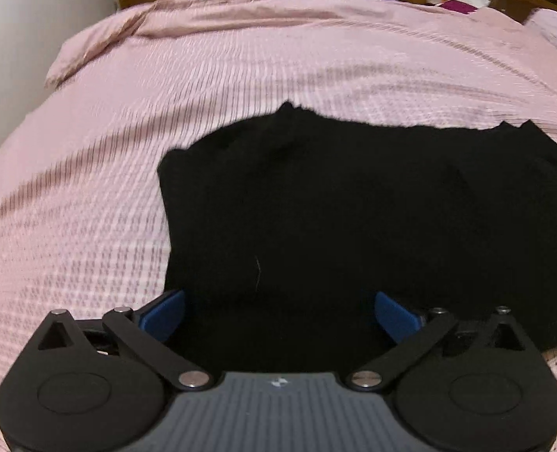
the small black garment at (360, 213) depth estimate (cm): 18
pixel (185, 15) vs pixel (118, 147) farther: pixel (185, 15)
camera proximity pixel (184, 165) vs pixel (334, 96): pixel (184, 165)
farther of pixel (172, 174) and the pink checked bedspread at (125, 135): pink checked bedspread at (125, 135)
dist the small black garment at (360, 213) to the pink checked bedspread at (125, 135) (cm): 25
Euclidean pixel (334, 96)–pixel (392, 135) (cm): 10
